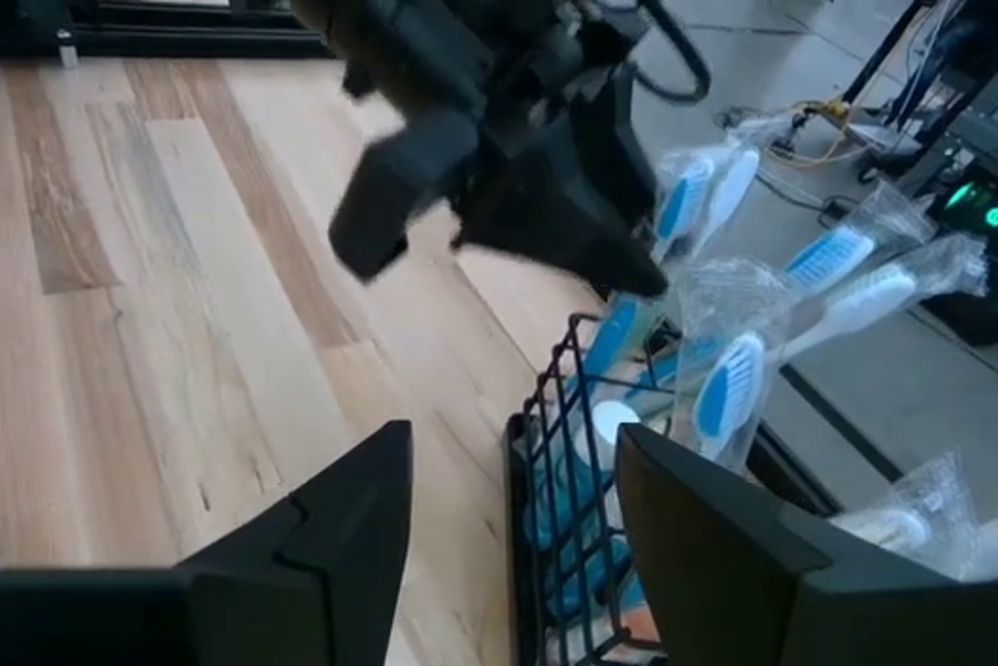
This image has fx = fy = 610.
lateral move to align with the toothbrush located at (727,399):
6 cm to the right
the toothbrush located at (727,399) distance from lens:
17 cm
